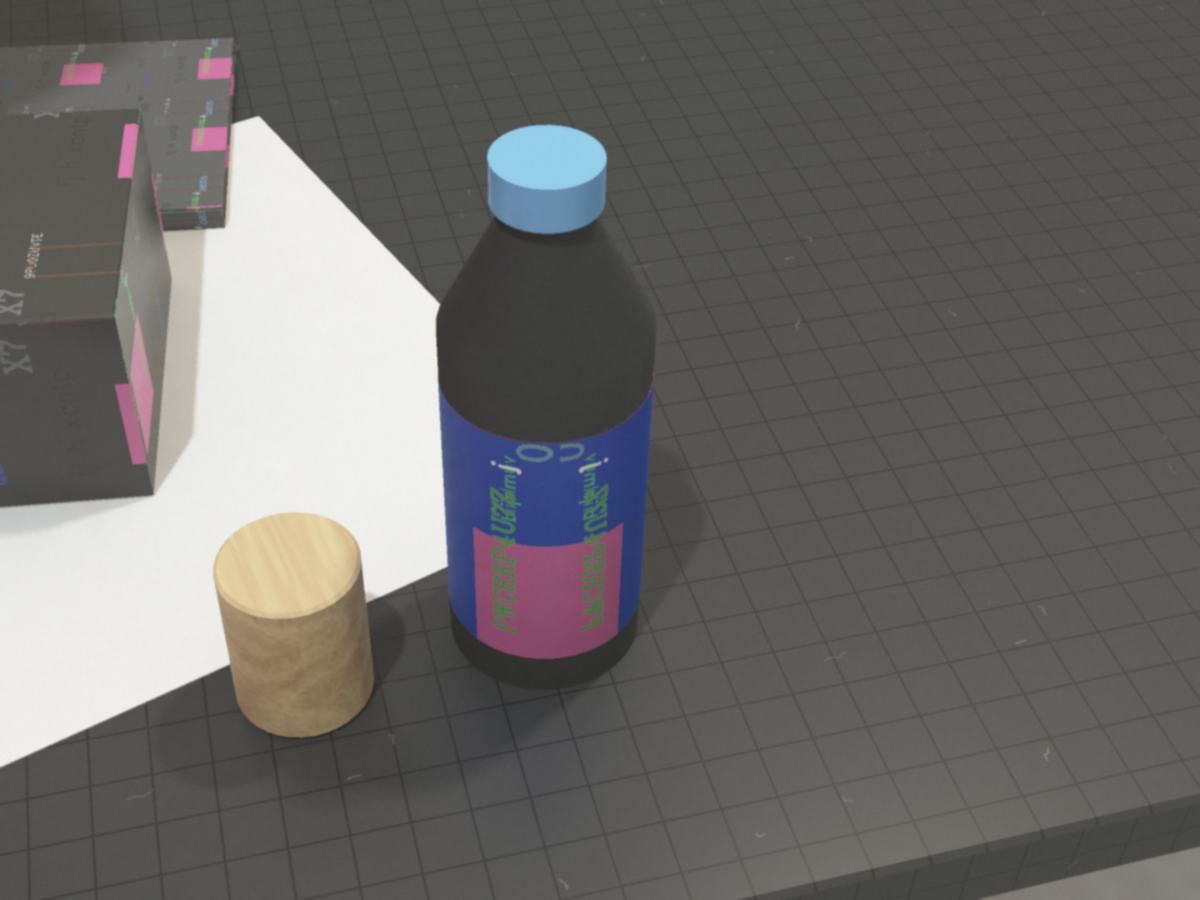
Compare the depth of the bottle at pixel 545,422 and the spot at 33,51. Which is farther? The spot at 33,51
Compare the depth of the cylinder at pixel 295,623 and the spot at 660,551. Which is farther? The spot at 660,551
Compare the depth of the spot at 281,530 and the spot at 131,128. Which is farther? The spot at 131,128
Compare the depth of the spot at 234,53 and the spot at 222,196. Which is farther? The spot at 234,53
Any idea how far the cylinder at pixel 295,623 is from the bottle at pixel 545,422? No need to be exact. 93 mm
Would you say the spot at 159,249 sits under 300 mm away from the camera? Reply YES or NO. NO
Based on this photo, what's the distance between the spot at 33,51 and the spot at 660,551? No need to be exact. 421 mm
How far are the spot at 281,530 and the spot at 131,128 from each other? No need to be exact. 196 mm
